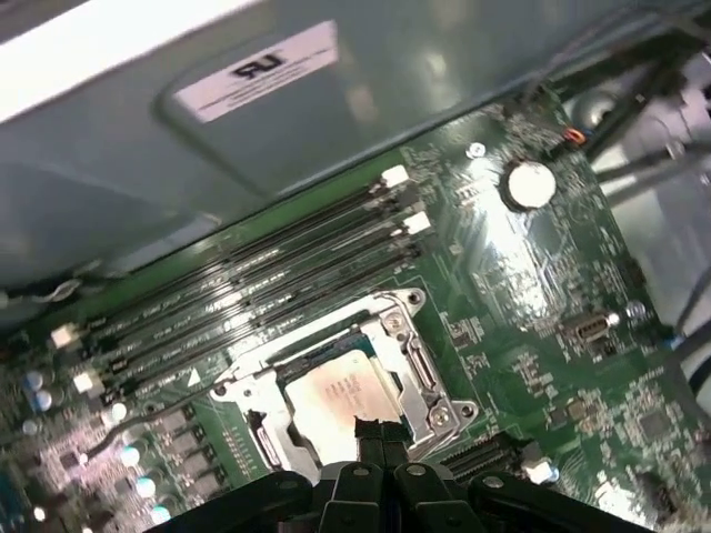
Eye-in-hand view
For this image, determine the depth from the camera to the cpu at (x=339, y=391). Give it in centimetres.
roughly 18.8 cm

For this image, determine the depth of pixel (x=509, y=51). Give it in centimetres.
roughly 14.3 cm

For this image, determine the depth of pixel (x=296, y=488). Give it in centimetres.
roughly 10.1 cm

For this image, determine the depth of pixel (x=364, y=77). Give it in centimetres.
roughly 10.8 cm

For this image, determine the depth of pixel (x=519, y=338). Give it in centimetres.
roughly 19.8 cm

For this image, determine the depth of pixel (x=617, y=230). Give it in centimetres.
roughly 19.7 cm

